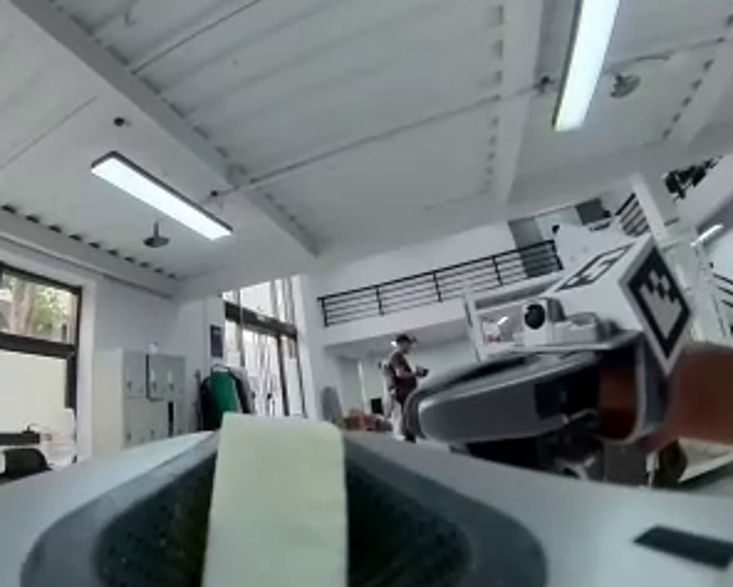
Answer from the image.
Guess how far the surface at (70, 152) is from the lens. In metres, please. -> ~1.773 m
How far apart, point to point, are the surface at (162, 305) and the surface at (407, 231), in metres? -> ~2.970 m
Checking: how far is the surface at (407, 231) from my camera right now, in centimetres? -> ~379.8 cm
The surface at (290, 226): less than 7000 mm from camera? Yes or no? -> Yes
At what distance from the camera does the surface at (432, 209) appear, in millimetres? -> ~3769 mm
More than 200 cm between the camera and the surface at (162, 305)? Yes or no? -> Yes
